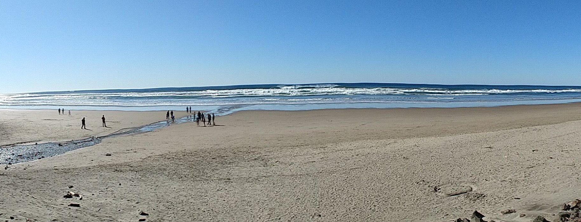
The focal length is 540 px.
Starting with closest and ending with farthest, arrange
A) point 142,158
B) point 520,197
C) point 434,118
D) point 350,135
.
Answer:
point 520,197 < point 142,158 < point 350,135 < point 434,118

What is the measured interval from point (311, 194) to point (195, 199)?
3.55 meters

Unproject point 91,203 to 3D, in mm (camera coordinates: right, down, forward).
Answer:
(-5790, 2755, 16457)

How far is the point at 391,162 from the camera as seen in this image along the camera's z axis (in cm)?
2133

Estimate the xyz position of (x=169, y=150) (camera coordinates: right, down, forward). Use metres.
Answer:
(-6.08, 2.05, 28.35)

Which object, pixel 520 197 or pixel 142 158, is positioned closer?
pixel 520 197

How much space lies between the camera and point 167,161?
2426 centimetres

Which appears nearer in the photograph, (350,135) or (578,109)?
(350,135)

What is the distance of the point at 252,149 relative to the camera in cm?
2744

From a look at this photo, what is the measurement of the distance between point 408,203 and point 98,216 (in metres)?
8.49

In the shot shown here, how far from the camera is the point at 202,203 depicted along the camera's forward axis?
1618 cm

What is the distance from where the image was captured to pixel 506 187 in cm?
1583

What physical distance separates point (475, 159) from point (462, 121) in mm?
20585

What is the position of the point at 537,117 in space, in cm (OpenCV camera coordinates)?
(2000, 52, 4238)

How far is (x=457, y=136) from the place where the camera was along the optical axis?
2901cm

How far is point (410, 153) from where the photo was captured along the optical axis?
76.6 feet

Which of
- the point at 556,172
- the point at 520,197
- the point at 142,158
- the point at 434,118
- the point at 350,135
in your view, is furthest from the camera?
the point at 434,118

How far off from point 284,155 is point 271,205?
9.54 meters

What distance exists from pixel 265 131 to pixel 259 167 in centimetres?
1481

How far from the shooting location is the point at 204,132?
37560 millimetres

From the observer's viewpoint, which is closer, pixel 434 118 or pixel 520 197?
pixel 520 197

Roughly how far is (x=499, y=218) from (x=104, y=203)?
36.6 ft

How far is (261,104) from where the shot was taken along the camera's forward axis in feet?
244
